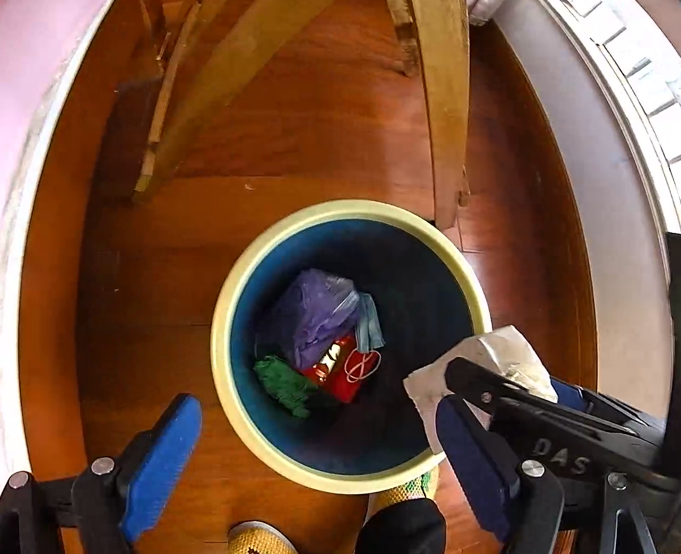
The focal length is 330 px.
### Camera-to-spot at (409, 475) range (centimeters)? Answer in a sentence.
The range from the camera to the spot at (409, 475) is 23.1 centimetres.

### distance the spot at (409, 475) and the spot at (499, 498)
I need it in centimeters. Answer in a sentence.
The segment joining the spot at (409, 475) and the spot at (499, 498) has a length of 20.2 centimetres.

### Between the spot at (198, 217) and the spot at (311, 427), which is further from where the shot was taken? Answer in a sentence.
Between the spot at (198, 217) and the spot at (311, 427), the one that lies farther from the camera is the spot at (198, 217).

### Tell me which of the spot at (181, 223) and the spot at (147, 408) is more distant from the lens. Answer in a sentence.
Between the spot at (181, 223) and the spot at (147, 408), the one lying at greater depth is the spot at (181, 223).

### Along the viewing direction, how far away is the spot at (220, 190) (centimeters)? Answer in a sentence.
The spot at (220, 190) has a depth from the camera of 48.9 centimetres.

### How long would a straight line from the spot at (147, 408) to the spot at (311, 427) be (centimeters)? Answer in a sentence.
Taking depth into account, the spot at (147, 408) and the spot at (311, 427) are 24.7 centimetres apart.

